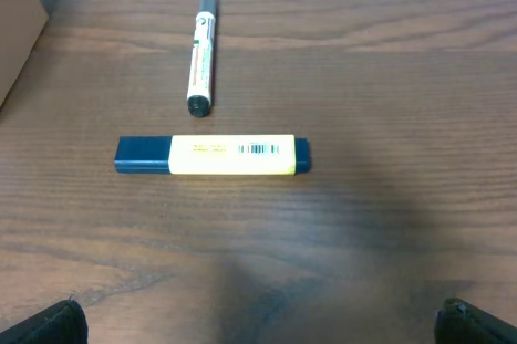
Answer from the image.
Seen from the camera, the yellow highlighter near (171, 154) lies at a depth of 21.5 centimetres.
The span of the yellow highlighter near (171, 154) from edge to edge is 2.4 centimetres.
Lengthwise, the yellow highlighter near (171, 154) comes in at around 11.6 centimetres.
